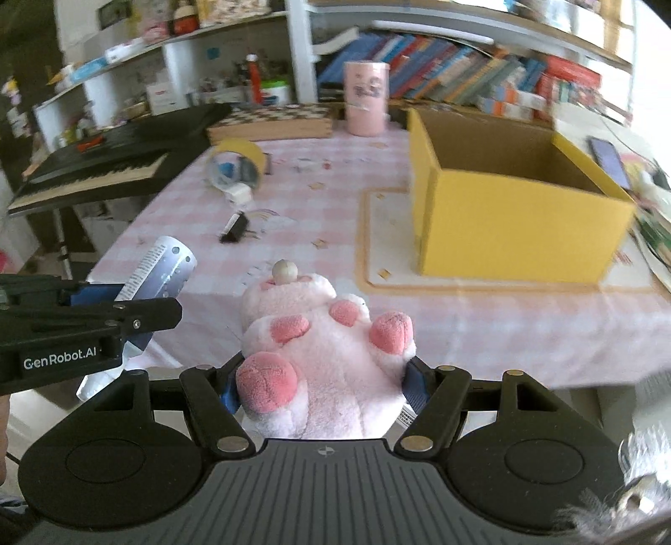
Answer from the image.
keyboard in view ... yes
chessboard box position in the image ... <273, 122>
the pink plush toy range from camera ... 4.3 inches
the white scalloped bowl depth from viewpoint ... no white scalloped bowl visible
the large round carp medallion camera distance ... not in the image
